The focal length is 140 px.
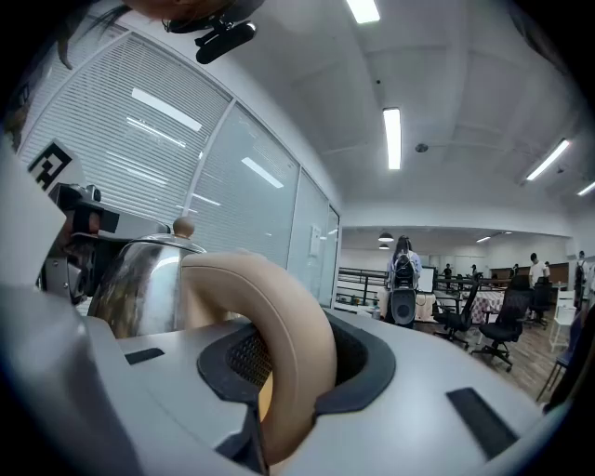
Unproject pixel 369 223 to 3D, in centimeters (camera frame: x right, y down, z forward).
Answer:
(175.5, -38.9, 325.4)

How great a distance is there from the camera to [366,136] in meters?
2.292

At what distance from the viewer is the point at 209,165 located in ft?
2.585

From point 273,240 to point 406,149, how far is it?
3.359 meters

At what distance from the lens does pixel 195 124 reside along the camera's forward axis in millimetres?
652

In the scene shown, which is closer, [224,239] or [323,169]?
[224,239]

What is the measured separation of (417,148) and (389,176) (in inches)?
74.15

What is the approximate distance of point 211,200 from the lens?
0.828m

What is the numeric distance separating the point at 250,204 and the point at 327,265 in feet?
6.994

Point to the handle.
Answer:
[284, 316]

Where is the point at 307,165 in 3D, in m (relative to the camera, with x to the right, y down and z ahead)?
(0.127, -1.087, 1.913)

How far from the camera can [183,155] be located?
64.1cm

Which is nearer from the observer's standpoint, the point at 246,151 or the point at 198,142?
the point at 198,142

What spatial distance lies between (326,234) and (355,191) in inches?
71.83

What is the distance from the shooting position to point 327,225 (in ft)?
8.901

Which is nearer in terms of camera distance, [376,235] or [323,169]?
[323,169]

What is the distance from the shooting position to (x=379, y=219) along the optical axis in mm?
3148

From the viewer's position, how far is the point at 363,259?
5470mm
